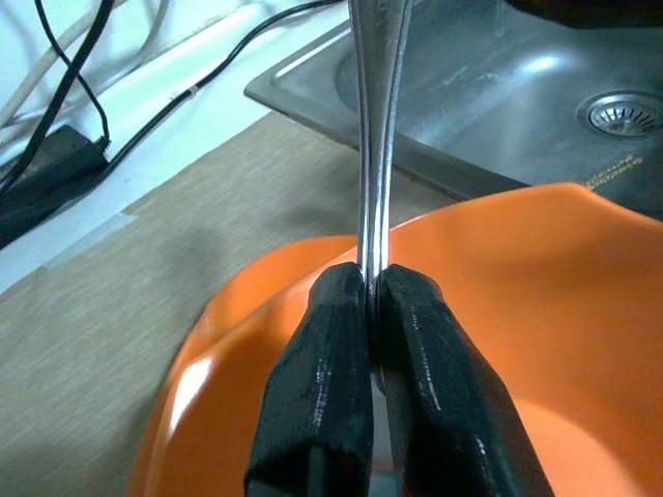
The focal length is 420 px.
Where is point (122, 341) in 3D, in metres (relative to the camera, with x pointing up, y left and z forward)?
(-0.051, 0.123, 0.237)

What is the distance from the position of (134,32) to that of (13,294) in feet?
0.81

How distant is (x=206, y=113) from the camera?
1.260ft

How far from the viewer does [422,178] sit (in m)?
0.26

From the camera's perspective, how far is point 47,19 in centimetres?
29.5

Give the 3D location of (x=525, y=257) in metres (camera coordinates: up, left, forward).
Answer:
(-0.002, -0.068, 0.149)

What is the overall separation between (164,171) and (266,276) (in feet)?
0.59

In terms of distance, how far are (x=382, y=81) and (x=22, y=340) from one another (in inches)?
10.76

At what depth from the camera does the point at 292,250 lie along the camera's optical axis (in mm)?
226

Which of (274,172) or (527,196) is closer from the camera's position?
(527,196)

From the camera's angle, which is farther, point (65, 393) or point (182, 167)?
point (182, 167)

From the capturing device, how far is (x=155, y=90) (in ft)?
1.29

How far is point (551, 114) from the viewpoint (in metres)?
0.56

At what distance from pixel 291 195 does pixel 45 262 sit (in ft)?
0.62

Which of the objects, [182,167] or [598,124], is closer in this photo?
[182,167]

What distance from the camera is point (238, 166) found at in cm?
31.9

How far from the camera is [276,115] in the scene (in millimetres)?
351
